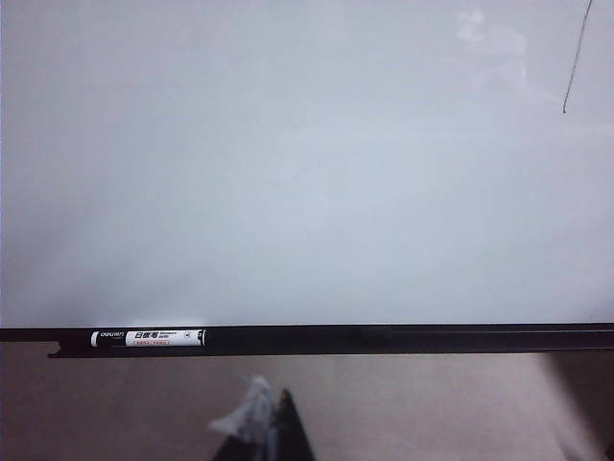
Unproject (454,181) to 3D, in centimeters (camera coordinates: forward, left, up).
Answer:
(38.5, -12.3, 4.4)

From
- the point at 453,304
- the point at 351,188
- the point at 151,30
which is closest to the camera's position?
the point at 151,30

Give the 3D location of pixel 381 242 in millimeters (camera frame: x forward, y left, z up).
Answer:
(413, -63, -10)

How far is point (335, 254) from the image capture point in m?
0.419

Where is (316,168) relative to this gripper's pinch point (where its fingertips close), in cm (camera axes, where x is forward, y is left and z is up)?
(28.6, -1.0, 9.3)

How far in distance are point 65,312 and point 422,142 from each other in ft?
1.270

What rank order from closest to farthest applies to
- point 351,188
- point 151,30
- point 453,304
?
1. point 151,30
2. point 351,188
3. point 453,304

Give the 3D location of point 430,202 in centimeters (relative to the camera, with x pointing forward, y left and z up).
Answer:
(39.4, -10.4, 2.7)

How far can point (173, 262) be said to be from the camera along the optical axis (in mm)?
423

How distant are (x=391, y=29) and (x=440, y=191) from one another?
0.142 metres

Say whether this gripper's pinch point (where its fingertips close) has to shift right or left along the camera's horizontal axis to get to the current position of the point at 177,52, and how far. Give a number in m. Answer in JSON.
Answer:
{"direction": "left", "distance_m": 0.098}

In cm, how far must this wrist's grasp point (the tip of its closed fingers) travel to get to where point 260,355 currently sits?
35.0

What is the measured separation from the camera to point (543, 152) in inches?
14.61

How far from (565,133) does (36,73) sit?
43.2 cm

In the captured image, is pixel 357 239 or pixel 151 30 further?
pixel 357 239

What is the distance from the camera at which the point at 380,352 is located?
0.434m

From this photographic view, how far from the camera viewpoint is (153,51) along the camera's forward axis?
34.1 centimetres

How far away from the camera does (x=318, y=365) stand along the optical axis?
1.395 ft

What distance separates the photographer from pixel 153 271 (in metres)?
0.427

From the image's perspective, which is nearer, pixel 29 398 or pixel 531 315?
pixel 29 398

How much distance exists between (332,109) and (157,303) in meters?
0.260

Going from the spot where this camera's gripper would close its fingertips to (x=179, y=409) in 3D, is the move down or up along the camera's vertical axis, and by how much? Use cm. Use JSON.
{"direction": "down", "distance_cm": 12.3}

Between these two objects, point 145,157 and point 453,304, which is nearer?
point 145,157

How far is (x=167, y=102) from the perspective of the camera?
0.357m

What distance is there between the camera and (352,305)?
445 mm

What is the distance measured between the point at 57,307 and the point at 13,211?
10.6 centimetres

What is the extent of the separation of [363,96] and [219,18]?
0.409 feet
